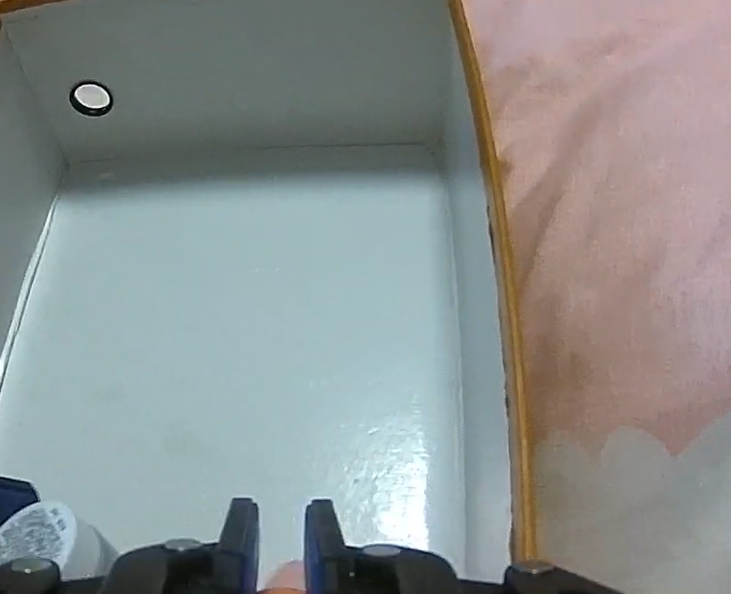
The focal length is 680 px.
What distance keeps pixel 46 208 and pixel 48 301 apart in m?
0.06

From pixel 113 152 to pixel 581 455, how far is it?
295 millimetres

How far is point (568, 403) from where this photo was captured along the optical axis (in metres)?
0.20

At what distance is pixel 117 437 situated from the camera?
0.904 ft

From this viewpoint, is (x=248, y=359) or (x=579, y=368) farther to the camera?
(x=248, y=359)

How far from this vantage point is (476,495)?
224 millimetres

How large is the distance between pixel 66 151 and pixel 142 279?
0.340 feet

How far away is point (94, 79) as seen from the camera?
12.79 inches

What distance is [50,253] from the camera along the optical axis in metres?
0.33

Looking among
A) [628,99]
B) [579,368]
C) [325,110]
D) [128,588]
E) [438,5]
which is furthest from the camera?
[325,110]

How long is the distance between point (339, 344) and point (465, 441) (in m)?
0.07

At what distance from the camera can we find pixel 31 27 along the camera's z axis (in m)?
0.29

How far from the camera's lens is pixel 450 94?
0.980 feet

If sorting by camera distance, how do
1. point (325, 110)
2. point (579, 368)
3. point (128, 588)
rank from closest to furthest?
point (128, 588) → point (579, 368) → point (325, 110)

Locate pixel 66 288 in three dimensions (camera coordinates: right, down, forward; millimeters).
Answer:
(-145, -6, 320)

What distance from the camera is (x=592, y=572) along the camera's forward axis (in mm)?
173

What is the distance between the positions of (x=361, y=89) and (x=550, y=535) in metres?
0.23

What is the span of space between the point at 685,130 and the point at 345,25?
15.8cm

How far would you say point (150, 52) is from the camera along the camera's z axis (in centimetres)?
31.6

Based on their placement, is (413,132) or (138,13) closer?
(138,13)

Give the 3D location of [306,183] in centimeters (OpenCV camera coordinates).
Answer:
(-2.9, -5.7, 35.0)

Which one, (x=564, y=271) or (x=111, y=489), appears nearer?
(x=564, y=271)

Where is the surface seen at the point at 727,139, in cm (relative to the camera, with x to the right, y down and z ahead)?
(13.0, -5.7, 22.1)
